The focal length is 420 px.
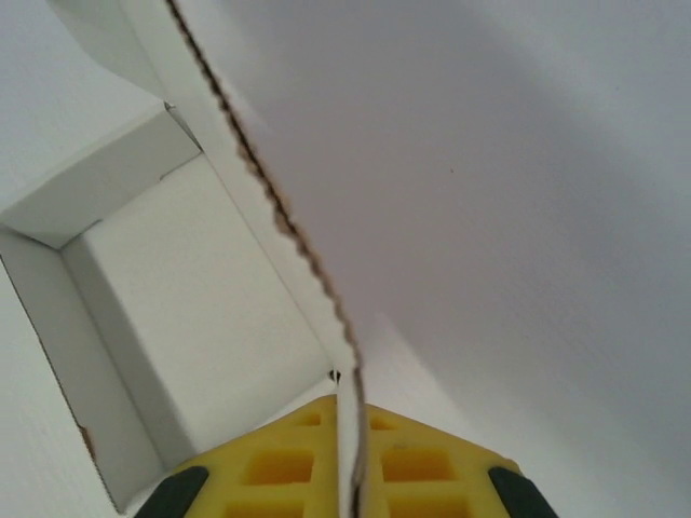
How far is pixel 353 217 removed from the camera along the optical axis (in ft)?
0.728

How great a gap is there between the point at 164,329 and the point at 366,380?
0.352 ft

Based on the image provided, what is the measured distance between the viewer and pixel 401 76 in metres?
0.235

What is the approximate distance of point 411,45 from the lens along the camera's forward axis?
0.781 ft

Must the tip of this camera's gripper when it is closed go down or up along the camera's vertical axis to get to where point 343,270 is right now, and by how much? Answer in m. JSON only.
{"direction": "up", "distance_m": 0.030}

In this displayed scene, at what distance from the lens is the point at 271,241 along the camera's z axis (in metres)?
0.221

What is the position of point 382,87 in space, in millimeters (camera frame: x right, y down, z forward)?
(20, -95, 235)

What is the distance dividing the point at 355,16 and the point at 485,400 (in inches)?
8.79

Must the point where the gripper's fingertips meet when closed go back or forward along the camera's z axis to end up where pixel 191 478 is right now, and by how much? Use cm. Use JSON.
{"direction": "back", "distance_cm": 3.2}

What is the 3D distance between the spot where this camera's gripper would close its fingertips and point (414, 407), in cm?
11.5

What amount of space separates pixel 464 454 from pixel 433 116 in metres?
0.195

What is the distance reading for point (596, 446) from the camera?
186 mm

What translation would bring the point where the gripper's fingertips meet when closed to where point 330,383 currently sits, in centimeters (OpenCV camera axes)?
(-0.9, 2.5, 11.0)

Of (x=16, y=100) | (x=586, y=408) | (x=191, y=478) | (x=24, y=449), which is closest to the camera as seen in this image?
(x=191, y=478)

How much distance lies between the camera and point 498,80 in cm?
22.7

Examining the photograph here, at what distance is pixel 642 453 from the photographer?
0.183 m

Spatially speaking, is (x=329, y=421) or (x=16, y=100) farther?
(x=16, y=100)

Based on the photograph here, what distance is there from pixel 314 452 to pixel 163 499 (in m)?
0.023

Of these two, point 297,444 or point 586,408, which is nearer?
point 297,444

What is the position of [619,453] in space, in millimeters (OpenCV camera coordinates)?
(120, 86, 184)

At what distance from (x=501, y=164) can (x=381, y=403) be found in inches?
5.30

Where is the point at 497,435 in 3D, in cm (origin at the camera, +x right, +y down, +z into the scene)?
(6.9, 8.1, 19.2)

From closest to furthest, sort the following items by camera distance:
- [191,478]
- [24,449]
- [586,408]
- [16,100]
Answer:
1. [191,478]
2. [586,408]
3. [24,449]
4. [16,100]

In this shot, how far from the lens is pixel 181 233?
0.228 m

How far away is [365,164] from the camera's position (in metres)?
0.227

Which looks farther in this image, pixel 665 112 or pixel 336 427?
pixel 665 112
